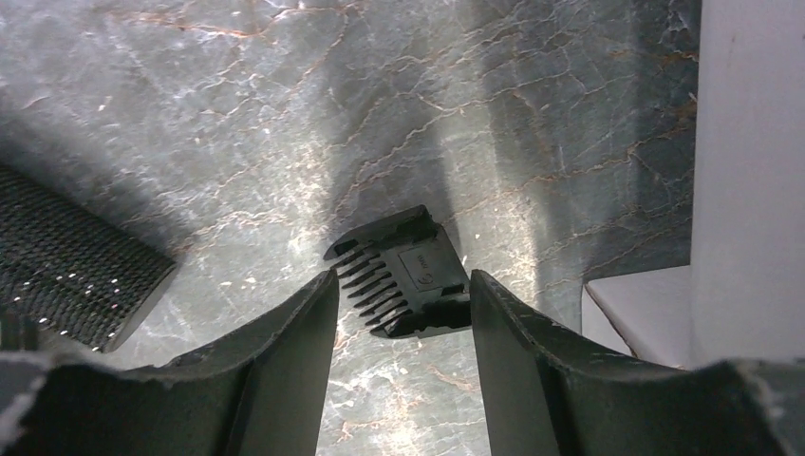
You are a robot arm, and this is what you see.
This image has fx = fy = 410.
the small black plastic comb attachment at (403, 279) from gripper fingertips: 9 mm
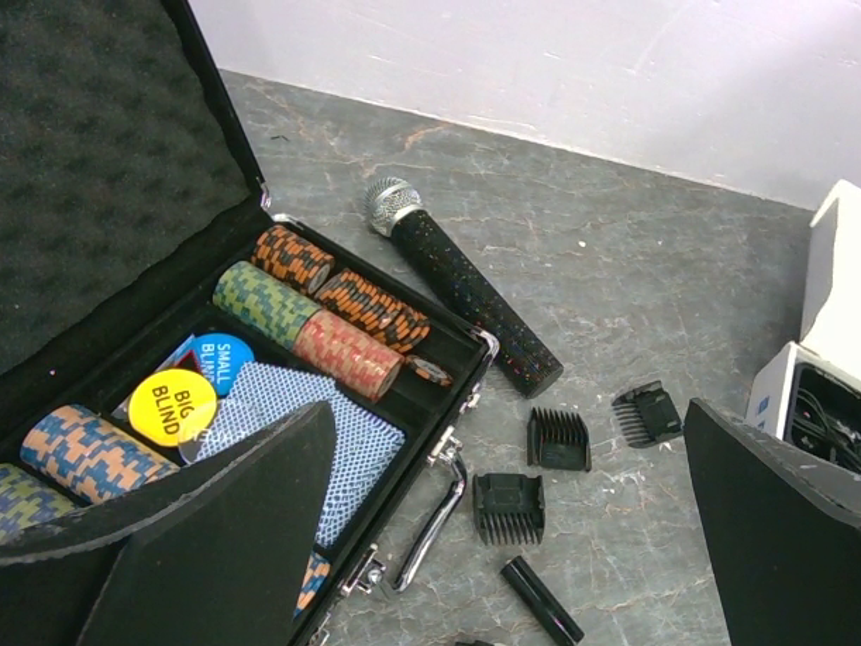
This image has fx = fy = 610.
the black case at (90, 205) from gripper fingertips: 351 mm
